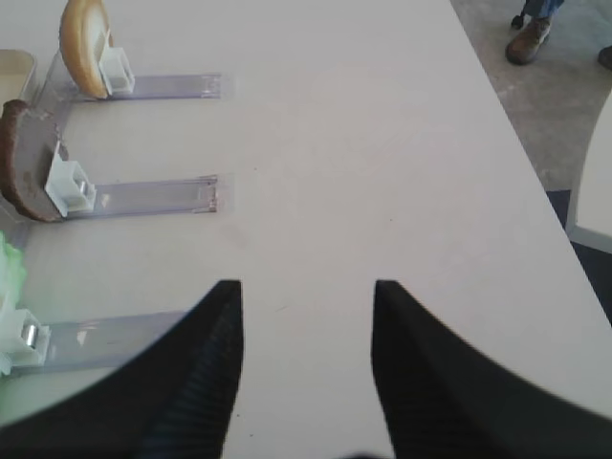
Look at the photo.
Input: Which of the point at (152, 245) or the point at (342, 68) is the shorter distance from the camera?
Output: The point at (152, 245)
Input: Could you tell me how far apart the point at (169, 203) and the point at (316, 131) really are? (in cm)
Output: 15.6 cm
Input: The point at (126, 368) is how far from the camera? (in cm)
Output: 7.7 cm
